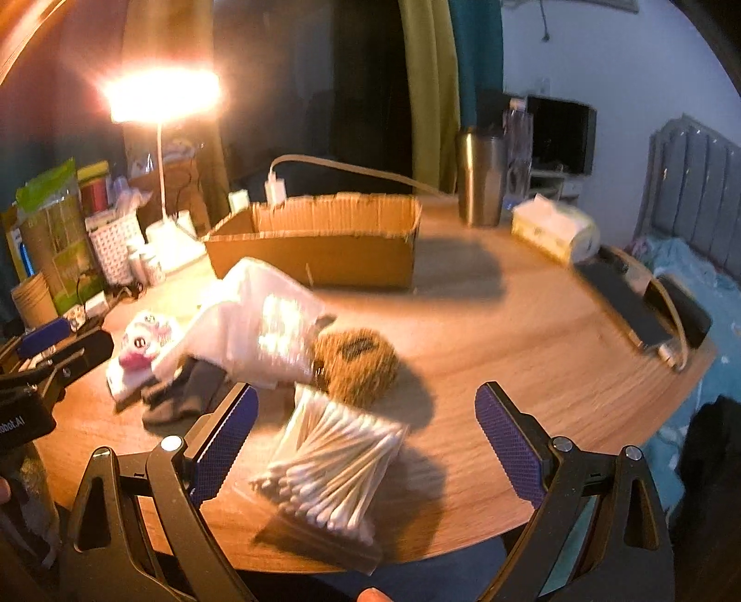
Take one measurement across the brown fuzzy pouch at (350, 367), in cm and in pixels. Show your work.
True span ≈ 6.1 cm
Opposite edges: (313, 367), (398, 369)
Span in the image = √((398 - 313)² + (369 - 367)²) = 85 px
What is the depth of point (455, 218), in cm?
47.4
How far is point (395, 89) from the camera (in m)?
0.831
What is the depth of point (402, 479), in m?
0.145
